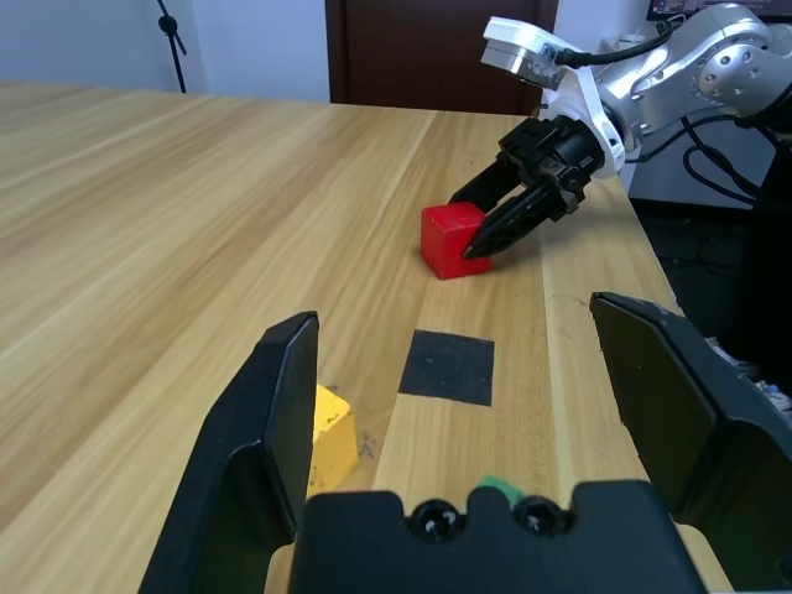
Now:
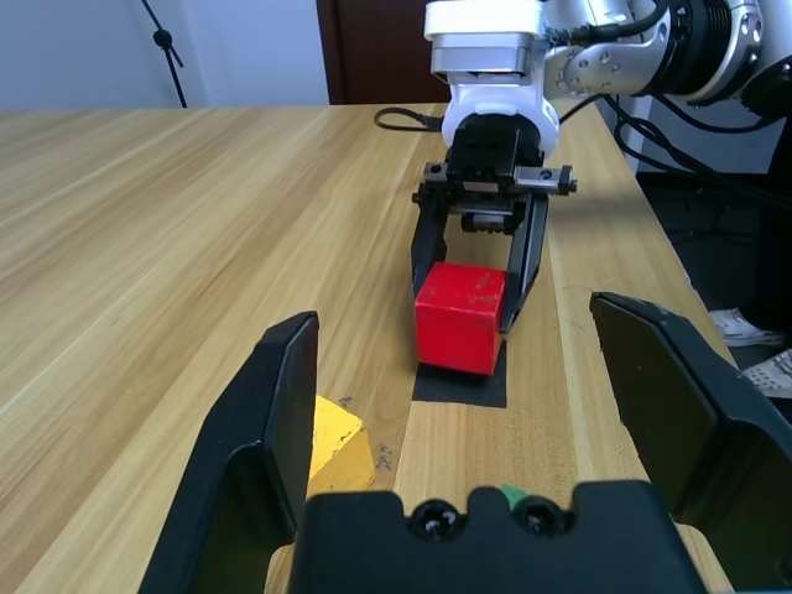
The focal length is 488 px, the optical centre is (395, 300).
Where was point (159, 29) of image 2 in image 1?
[165, 15]
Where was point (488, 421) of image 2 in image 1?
[472, 417]
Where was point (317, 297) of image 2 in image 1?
[309, 287]
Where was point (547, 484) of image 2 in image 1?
[527, 481]
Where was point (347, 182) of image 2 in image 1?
[345, 178]
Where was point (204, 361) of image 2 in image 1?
[192, 341]
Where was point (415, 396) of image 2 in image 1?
[401, 389]
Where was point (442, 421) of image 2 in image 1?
[427, 414]
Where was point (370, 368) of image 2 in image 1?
[358, 359]
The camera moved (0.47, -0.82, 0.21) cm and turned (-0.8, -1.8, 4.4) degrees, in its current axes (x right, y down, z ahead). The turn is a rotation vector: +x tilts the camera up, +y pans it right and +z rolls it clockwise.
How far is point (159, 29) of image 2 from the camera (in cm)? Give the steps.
Match in image 1: (165, 15)
Lens distortion: small
Corrected for the turn = (165, 15) rotated by (0.8, 1.8, -4.4) degrees = (161, 28)
Disparity in x = 161 - 159 = 2 px, too small to triangulate
Estimated depth ≈ 191.5 cm
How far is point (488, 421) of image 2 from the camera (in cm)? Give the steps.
Match in image 1: (472, 417)
Lens distortion: small
Corrected for the turn = (472, 417) rotated by (0.8, 1.8, -4.4) degrees = (496, 404)
Disparity in y = 404 - 421 = -17 px
Pixels from centre = 404 - 300 = 104 px
Depth = (focal length × move down - pixels from centre × move ahead) / disparity = (488 × (-0.82) - 104 × 0.21) / (-17) = (-400.16 - 21.84) / (-17) = -422 / (-17) = 24.8 cm
